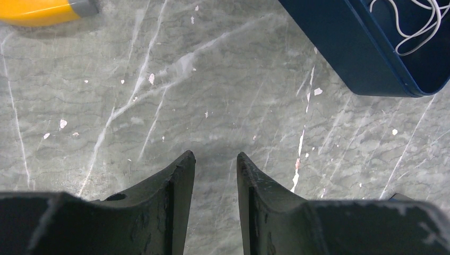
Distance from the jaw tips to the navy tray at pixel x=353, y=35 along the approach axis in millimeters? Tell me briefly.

72 mm.

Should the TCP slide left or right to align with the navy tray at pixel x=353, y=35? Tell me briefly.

right

